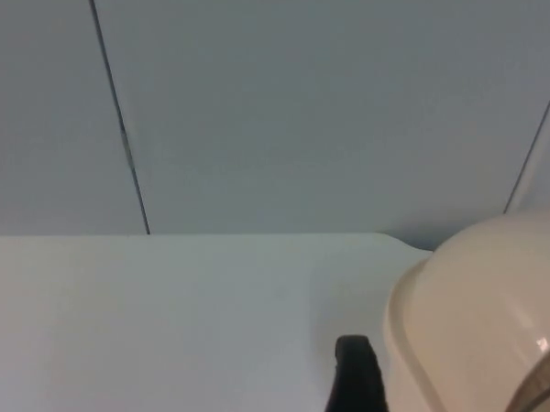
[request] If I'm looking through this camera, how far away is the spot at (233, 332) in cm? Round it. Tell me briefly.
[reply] That's 54 cm.
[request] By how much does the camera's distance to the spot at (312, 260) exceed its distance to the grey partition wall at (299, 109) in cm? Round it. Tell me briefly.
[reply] Estimated 9 cm.
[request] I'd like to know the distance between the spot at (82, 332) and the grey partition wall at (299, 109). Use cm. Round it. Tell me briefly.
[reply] It's about 30 cm.
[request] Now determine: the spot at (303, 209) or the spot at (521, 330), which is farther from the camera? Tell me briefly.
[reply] It's the spot at (303, 209).
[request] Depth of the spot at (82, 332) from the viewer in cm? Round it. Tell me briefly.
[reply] The camera is 54 cm from the spot at (82, 332).
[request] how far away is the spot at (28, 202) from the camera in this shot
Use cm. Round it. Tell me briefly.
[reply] That's 60 cm.
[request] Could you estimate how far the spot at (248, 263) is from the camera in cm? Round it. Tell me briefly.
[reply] It's about 61 cm away.
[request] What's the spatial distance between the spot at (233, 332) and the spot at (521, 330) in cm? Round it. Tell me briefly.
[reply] That's roughly 31 cm.
